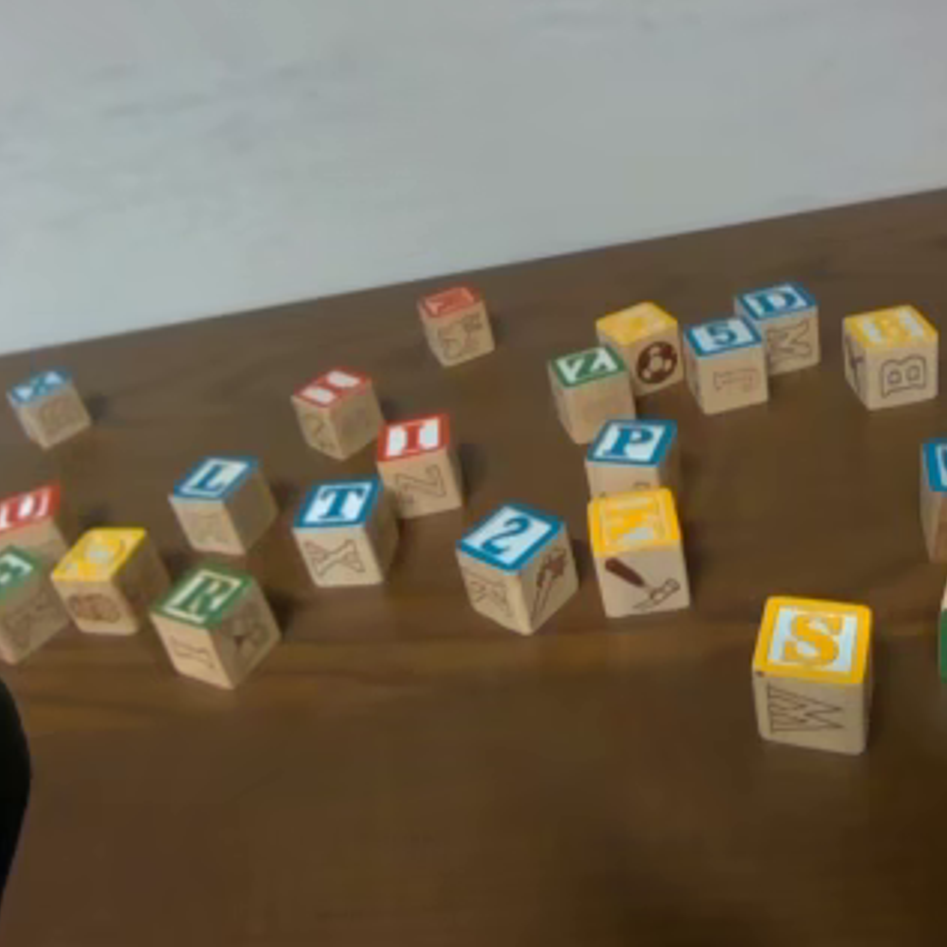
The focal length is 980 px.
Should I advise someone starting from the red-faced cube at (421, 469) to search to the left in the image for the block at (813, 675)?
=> no
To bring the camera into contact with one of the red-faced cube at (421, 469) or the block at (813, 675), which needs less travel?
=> the block
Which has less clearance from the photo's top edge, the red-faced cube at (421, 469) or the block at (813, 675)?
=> the red-faced cube
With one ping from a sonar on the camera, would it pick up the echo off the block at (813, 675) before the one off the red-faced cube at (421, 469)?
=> yes
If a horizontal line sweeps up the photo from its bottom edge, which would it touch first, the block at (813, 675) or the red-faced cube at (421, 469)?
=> the block
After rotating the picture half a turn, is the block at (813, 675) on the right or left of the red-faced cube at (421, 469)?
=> left
